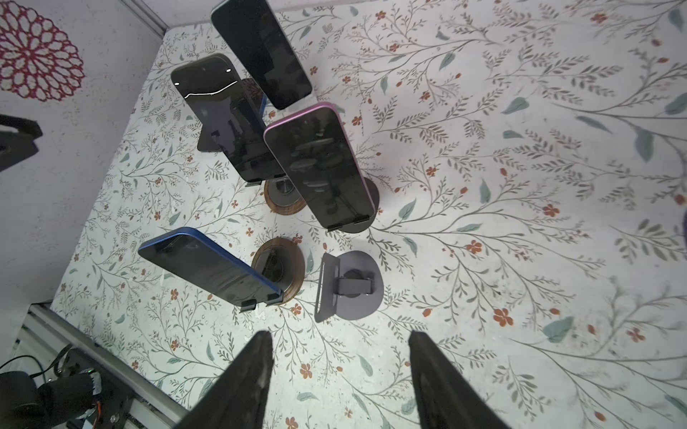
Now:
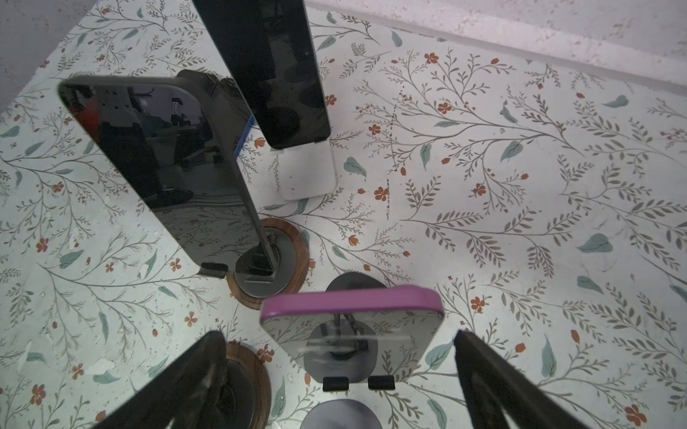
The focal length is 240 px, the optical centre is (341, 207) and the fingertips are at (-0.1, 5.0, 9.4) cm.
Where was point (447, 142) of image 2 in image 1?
[398, 71]
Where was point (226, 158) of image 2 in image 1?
[249, 105]
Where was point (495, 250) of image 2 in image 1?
[440, 132]
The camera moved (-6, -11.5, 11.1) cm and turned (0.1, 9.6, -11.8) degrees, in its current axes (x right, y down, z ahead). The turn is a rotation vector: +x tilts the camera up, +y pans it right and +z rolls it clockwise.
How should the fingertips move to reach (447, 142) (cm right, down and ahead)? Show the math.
Same point in image 1: (398, 71)
Lens distortion: small
With the camera's turn undone = (398, 71) rotated by (-0.1, -9.6, 11.8) degrees = (382, 86)
Parallax in x = 382 - 447 = -65 px
Pixels from centre = 382 - 341 = 41 px
Depth = (focal length · move right - pixels from centre · move ahead) / parallax = (240 · (-6) - 41 · 11.1) / (-65) = (-1440 - 455.1) / (-65) = -1895.1 / (-65) = 29.2 cm
Right of the camera ≈ 12.9 cm
Down from the camera ≈ -7.5 cm
From the fingertips = (right, down, depth) - fingertips = (12.9, -7.5, 29.2) - (-0.1, 5.0, 9.4) = (13.0, -12.5, 19.8) cm
If I closed now, would that point be between the fingertips? no
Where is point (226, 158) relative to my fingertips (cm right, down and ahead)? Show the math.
Same point in image 1: (249, 105)
Lens distortion: small, but non-square pixels can throw off triangulation
Depth by eye ≈ 12.0 cm
Right of the camera ≈ -5.7 cm
Down from the camera ≈ -2.3 cm
From the fingertips = (right, down, depth) - fingertips = (-5.7, -2.3, 12.0) - (-0.1, 5.0, 9.4) = (-5.6, -7.3, 2.6) cm
If I closed now, would that point be between the fingertips? no
